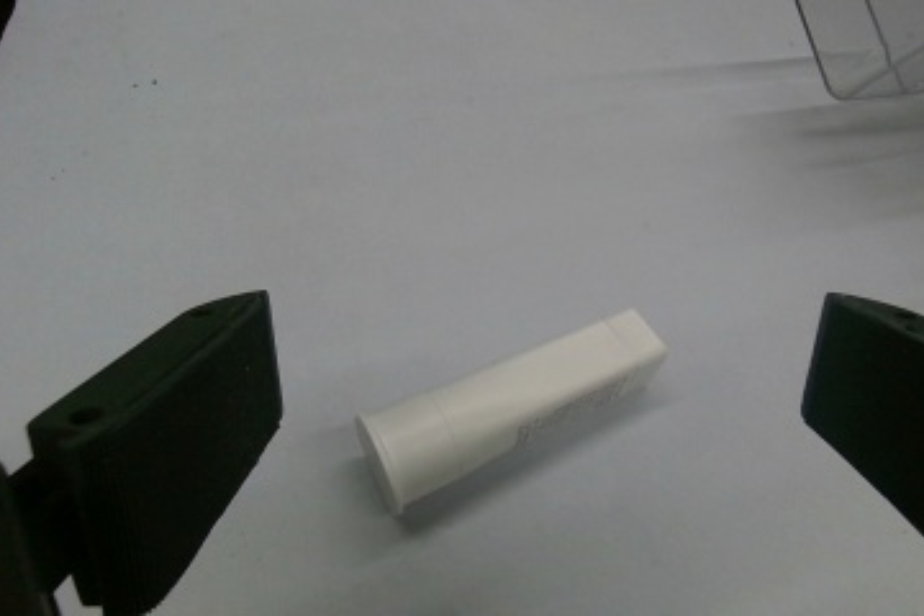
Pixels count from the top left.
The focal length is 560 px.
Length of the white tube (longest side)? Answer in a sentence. I'd put the white tube at 90 millimeters.
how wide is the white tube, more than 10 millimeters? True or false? True.
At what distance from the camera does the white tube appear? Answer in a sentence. The camera is 142 millimeters from the white tube.
